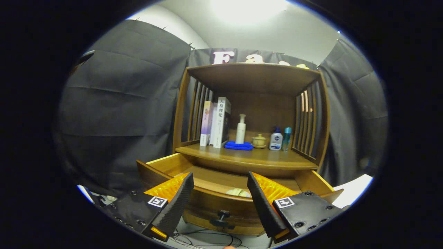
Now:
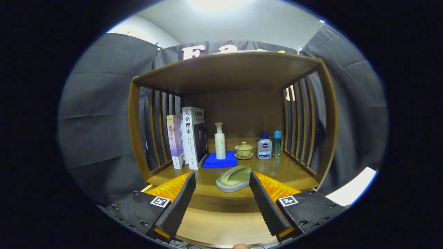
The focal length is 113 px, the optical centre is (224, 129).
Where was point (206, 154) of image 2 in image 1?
[227, 139]
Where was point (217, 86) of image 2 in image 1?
[246, 86]
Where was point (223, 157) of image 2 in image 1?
[242, 142]
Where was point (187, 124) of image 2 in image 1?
[220, 109]
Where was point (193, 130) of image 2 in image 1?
[223, 115]
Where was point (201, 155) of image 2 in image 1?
[224, 138]
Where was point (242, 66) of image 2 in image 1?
[267, 73]
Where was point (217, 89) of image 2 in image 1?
[245, 89]
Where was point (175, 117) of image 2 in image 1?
[211, 103]
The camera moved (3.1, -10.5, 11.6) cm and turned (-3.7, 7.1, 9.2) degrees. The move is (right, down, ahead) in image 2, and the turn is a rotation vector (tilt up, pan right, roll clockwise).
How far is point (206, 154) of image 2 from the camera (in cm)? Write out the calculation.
Same point in image 1: (227, 139)
Lens distortion: too large to triangulate
Depth ~ 52.6 cm
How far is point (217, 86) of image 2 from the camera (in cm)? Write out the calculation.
Same point in image 1: (246, 86)
Lens distortion: too large to triangulate
Depth ~ 44.7 cm
